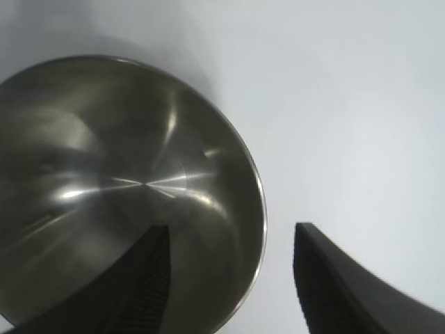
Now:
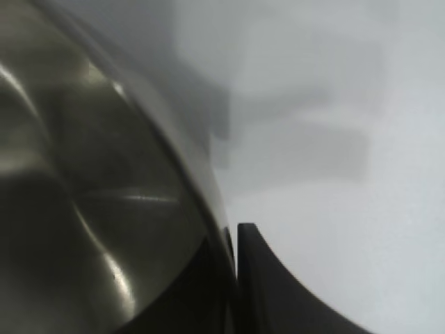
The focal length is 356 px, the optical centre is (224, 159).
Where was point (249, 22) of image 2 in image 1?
[207, 75]
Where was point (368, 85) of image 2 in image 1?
[269, 103]
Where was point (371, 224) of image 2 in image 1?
[279, 176]
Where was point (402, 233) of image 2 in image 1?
[295, 179]
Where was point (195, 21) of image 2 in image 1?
[179, 75]
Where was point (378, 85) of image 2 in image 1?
[273, 103]
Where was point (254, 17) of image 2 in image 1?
[209, 72]
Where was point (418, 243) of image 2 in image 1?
[303, 184]
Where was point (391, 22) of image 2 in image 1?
[275, 73]
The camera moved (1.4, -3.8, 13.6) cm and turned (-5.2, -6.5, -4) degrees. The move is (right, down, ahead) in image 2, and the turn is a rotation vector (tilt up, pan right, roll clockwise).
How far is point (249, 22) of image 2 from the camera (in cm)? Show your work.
Same point in image 1: (207, 75)
Lens distortion: small
Without the rotation = (207, 75) rotated by (5.2, 6.5, 4) degrees = (255, 40)
Parallax in y = 40 − 22 = 18 px
Pixels from centre = 40 − 159 = -119 px
Depth = (focal length × move down − pixels from centre × move ahead) ÷ parallax = (356 × (-3.8) − (-119) × 13.6) ÷ 18 = (-1352.8 − (-1618.4)) ÷ 18 = 265.6 ÷ 18 = 14.8 cm
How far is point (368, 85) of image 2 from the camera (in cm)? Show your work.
Same point in image 1: (269, 103)
Lens distortion: small
Without the rotation = (269, 103) rotated by (5.2, 6.5, 4) degrees = (317, 73)
Parallax in x = 317 − 368 = -51 px
Pixels from centre = 317 − 224 = 93 px
Depth = (focal length × move right − pixels from centre × move ahead) ÷ parallax = (356 × 1.4 − 93 × 13.6) ÷ (-51) = (498.4 − 1264.8) ÷ (-51) = -766.4 ÷ (-51) = 15.0 cm
